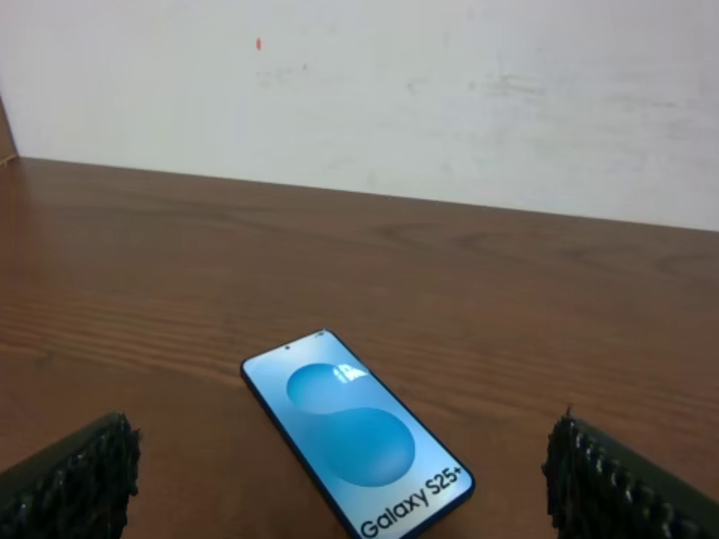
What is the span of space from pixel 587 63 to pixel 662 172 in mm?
162

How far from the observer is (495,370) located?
13.98 inches

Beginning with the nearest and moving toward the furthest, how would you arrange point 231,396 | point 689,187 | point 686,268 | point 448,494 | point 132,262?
point 448,494 < point 231,396 < point 132,262 < point 686,268 < point 689,187

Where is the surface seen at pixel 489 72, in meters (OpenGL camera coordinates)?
(0.139, 0.213, -0.527)

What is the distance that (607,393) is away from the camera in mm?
342

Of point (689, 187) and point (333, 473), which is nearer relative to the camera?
point (333, 473)

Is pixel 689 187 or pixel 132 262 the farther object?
pixel 689 187

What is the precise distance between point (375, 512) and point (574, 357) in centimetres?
20.5

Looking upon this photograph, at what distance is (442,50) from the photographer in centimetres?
52.0

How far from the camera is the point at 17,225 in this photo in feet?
1.599

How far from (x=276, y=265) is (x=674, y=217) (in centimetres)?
48.7

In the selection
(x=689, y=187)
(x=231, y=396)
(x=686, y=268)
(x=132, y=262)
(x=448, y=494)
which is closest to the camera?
(x=448, y=494)

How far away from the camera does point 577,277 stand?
1.552 ft

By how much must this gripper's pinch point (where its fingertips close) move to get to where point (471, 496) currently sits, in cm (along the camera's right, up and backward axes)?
(6.4, -9.0, -17.1)

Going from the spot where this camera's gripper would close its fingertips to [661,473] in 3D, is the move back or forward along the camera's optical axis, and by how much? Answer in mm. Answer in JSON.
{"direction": "back", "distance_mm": 24}

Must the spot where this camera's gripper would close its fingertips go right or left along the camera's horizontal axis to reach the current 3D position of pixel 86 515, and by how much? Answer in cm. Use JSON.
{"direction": "left", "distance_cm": 4.3}

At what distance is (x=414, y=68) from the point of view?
0.532 m

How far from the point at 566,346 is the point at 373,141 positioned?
0.323 meters

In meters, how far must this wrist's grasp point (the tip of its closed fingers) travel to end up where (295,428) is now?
0.210

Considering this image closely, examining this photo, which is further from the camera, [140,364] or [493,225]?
[493,225]

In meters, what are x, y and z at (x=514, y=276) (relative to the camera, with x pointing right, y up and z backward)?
(0.147, -0.006, -0.467)

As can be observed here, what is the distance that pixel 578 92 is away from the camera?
1.746 feet

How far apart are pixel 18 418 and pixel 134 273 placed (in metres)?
0.168

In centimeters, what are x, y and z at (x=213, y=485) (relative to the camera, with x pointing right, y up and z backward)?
(-8.0, -11.8, -26.2)

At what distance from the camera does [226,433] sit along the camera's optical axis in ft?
0.956

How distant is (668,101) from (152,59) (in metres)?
0.584

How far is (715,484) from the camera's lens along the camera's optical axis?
0.937ft
